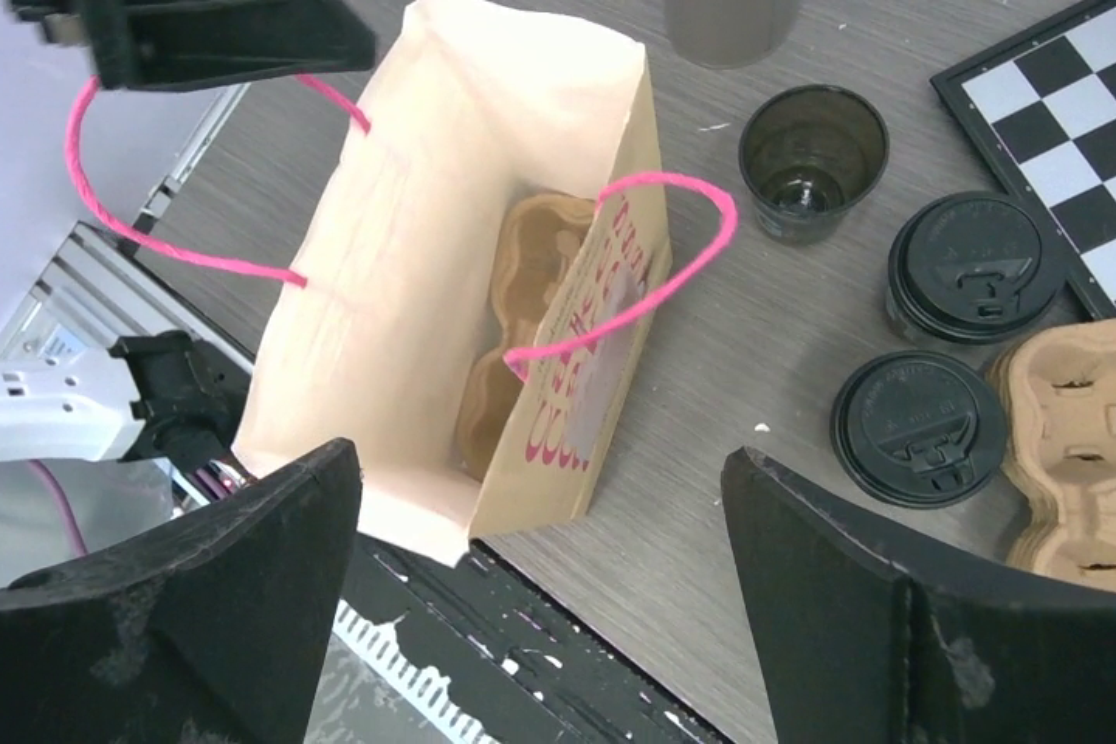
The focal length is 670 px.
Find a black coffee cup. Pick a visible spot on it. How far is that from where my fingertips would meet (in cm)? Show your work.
Where the fingertips would meet: pixel (539, 462), depth ≈ 14.9 cm
Black coffee cup: pixel (978, 270), depth ≈ 37.5 cm
Ahead = object depth − fingertip depth = 37.5 − 14.9 = 22.6 cm
Right of the fingertips ≈ 24.3 cm
Down from the fingertips ≈ -8.0 cm
Straight-line distance = √(ahead² + right² + down²) = √(22.6² + 24.3² + (-8.0)²) = 34.1 cm
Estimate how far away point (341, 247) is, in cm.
30.0
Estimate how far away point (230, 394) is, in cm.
52.9
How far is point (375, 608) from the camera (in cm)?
53.5
